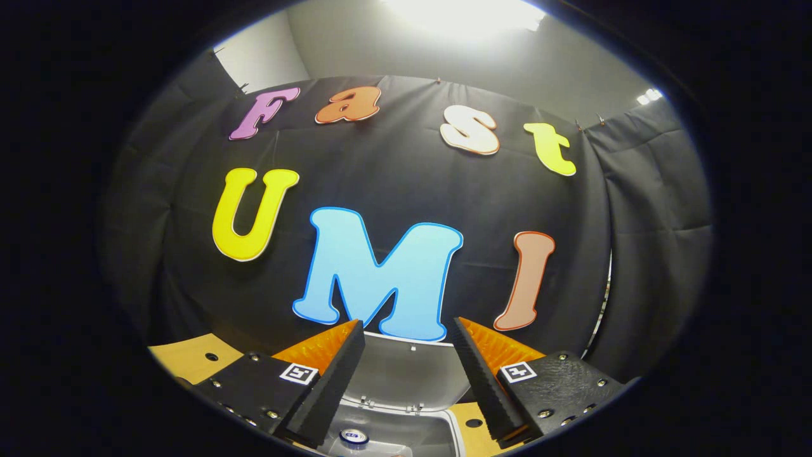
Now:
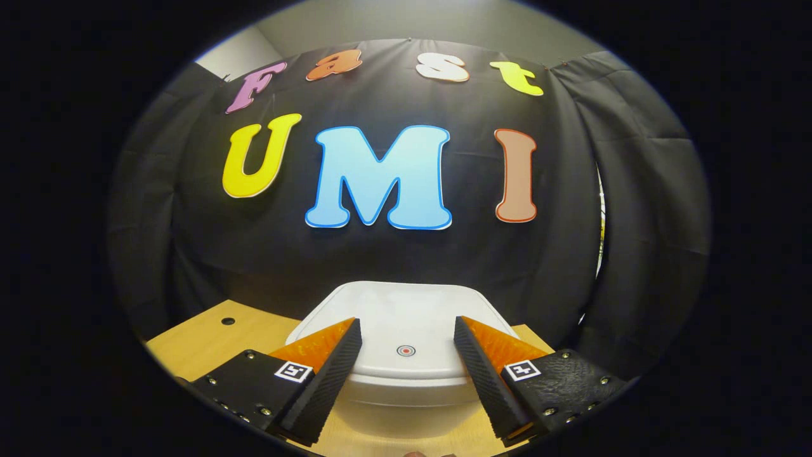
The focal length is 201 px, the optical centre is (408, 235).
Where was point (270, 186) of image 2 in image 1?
[258, 257]
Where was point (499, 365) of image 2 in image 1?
on the gripper
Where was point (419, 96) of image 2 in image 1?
[438, 174]
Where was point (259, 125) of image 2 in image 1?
[254, 173]
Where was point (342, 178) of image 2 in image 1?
[335, 276]
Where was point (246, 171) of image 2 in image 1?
[236, 229]
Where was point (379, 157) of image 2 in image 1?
[379, 260]
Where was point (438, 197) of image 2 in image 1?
[436, 314]
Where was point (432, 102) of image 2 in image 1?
[452, 186]
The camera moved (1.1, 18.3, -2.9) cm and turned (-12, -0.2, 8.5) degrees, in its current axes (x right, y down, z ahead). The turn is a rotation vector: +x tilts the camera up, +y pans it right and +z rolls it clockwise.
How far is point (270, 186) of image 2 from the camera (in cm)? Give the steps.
Match in image 1: (258, 257)
Lens distortion: too large to triangulate
Depth by eye: about 44.2 cm
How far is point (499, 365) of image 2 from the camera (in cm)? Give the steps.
Match in image 1: it moves with the camera, so can't triangulate
Depth by eye: about 7.5 cm
